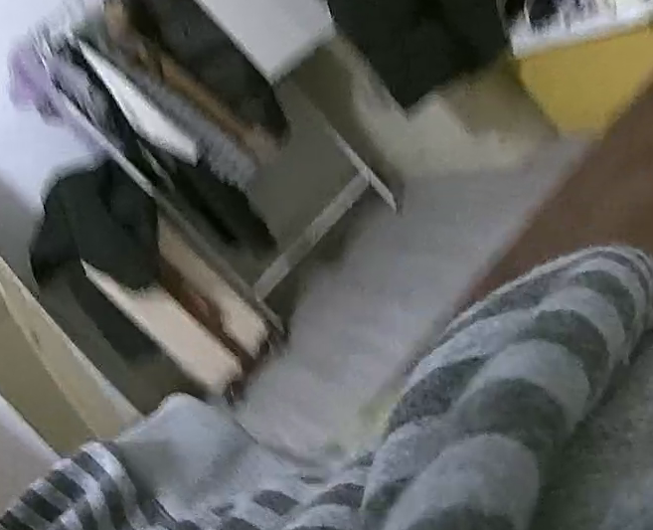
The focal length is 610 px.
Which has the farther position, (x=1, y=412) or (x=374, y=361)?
(x=1, y=412)

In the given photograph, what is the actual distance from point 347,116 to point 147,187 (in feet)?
2.377

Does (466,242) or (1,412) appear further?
(1,412)

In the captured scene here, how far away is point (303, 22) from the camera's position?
4.542 ft

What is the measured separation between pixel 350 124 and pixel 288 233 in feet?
1.397

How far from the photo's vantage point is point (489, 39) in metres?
1.409

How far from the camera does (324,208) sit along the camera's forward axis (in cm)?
212.9

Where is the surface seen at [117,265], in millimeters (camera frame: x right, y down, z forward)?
(-538, -17, 1512)

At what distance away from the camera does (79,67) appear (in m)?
1.511

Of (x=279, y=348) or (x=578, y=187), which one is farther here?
(x=279, y=348)

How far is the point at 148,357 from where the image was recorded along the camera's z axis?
1740mm

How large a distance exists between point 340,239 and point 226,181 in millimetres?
604

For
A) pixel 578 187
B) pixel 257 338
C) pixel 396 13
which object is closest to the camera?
pixel 578 187

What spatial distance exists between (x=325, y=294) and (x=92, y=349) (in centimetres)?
72.6

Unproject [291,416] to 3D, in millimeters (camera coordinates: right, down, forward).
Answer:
(-90, 370, 1474)

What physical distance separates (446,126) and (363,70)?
310 millimetres

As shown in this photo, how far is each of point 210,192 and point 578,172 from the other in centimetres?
126.6

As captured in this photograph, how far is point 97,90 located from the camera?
1534 mm

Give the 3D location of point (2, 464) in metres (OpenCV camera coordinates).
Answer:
(-1.100, 0.591, 1.738)

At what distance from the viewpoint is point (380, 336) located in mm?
1471

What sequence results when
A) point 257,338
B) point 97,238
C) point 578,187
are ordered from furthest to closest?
1. point 257,338
2. point 97,238
3. point 578,187

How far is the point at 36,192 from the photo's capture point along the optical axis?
1.787m

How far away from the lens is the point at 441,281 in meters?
1.469
